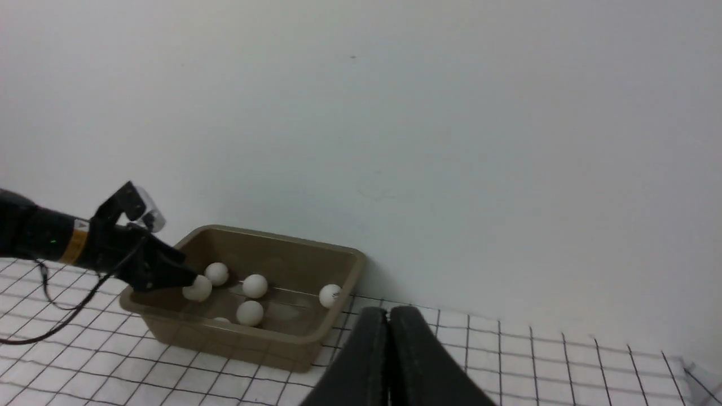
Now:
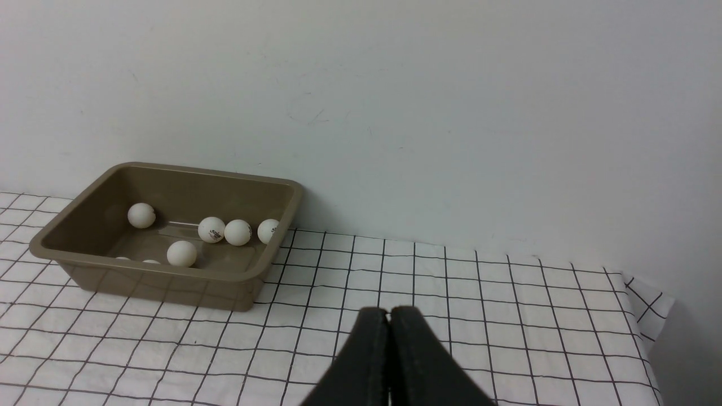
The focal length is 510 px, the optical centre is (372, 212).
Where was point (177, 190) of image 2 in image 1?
[249, 253]
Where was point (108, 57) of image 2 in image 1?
[200, 134]
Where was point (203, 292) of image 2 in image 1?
[266, 352]
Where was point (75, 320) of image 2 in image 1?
[150, 370]
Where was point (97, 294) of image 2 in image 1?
[171, 346]
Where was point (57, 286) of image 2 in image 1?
[136, 337]
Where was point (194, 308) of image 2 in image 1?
[257, 366]
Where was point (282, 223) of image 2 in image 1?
[344, 289]
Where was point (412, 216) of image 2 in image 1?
[466, 288]
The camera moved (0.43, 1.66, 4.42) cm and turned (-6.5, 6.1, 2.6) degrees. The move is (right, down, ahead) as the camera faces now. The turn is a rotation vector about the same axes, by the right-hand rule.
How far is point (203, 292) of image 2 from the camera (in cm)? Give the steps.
In image 1: (266, 352)
Lens distortion: small
Corrected for the turn = (266, 352) rotated by (6.5, -6.1, -2.6) degrees = (217, 300)
Parallax in x = 217 − 203 = 14 px
Pixels from centre = 217 − 372 = -155 px
Depth = (focal length × move right − pixels from centre × move ahead) ÷ parallax = (510 × 0.43 − (-155) × 4.42) ÷ 14 = (219.3 − (-685.1)) ÷ 14 = 904.4 ÷ 14 = 64.6 cm
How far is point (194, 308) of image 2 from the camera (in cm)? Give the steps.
In image 1: (257, 366)
Lens distortion: small
Corrected for the turn = (257, 366) rotated by (6.5, -6.1, -2.6) degrees = (208, 314)
Parallax in x = 208 − 194 = 14 px
Pixels from centre = 208 − 372 = -164 px
Depth = (focal length × move right − pixels from centre × move ahead) ÷ parallax = (510 × 0.43 − (-164) × 4.42) ÷ 14 = (219.3 − (-724.88)) ÷ 14 = 944.18 ÷ 14 = 67.4 cm
